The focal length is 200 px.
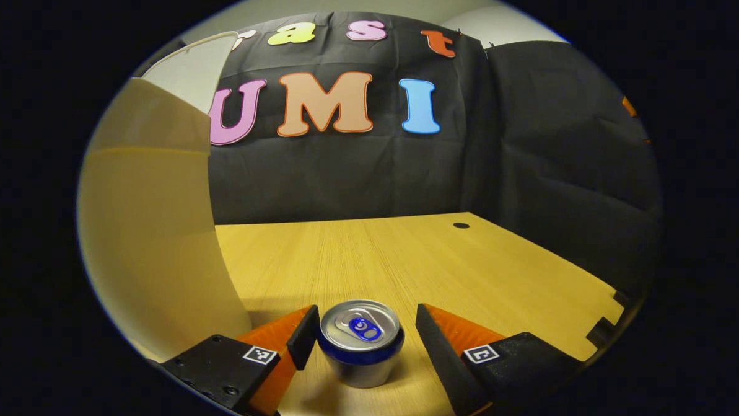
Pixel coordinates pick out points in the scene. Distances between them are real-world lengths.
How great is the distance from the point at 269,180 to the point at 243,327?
24.05 inches

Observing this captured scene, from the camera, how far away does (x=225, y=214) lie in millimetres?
657

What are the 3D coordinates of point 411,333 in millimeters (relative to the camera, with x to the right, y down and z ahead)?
(53, 180, 198)

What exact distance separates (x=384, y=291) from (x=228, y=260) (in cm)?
35.9

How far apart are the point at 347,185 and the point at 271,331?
0.637 m

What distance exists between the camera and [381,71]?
0.600 m

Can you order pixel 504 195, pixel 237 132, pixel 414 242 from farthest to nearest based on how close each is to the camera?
pixel 504 195 > pixel 237 132 > pixel 414 242

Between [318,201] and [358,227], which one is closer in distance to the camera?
[358,227]

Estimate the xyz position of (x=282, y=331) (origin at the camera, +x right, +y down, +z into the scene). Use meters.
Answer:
(-0.053, 0.085, 0.088)

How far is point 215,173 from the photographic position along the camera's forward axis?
23.84 inches

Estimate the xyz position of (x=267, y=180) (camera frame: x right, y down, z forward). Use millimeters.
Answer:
(-379, -118, 653)

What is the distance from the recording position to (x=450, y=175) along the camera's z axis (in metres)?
0.717

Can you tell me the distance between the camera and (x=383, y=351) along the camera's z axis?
0.101 metres

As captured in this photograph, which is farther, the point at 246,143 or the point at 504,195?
the point at 504,195

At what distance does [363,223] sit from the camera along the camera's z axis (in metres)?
0.619

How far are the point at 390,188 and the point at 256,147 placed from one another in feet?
1.760

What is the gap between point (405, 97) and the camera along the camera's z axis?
637 mm

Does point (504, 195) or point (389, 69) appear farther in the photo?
point (504, 195)

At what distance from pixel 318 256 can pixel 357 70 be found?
0.757 metres

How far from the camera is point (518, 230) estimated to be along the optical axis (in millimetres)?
668

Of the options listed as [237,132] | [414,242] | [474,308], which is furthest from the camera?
[237,132]

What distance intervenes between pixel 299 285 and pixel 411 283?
0.193m

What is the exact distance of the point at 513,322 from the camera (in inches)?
7.34
